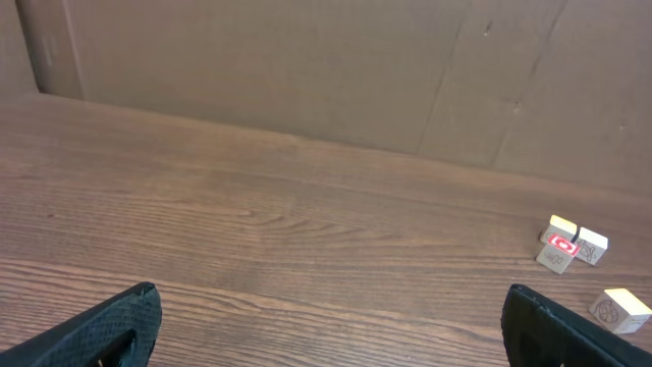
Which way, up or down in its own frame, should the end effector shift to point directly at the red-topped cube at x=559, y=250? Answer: down
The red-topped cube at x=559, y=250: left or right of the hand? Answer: right
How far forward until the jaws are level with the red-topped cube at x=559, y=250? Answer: 24.1 centimeters
